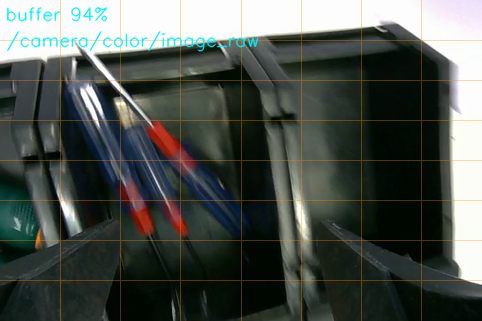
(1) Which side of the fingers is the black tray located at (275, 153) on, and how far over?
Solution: Right: 3.1 cm.
